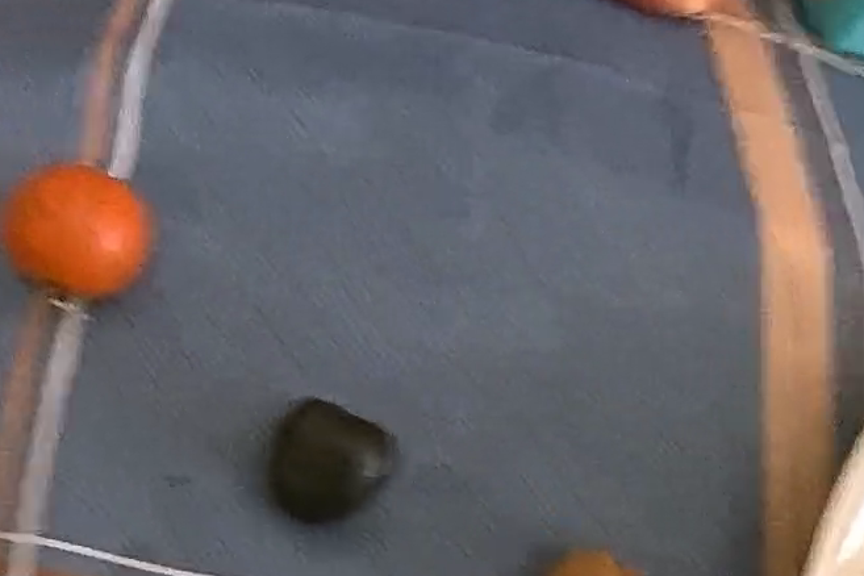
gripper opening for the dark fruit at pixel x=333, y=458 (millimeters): 26
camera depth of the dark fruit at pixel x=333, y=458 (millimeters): 179
